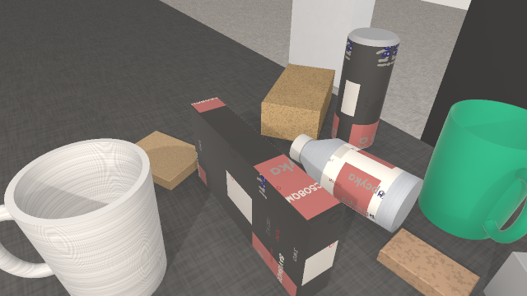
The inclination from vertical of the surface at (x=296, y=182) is 90°.
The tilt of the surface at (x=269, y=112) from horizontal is 90°.
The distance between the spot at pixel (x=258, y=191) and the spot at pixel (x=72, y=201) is 13.7 centimeters.
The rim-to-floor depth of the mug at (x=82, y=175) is 9.7 centimeters.
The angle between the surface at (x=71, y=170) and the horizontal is 87°.
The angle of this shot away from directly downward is 54°.
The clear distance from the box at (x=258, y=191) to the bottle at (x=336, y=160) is 5.4 centimeters.
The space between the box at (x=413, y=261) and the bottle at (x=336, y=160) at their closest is 0.5 centimeters.
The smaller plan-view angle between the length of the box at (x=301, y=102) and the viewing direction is 17°.
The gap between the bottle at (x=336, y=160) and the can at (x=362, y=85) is 4.3 centimeters.
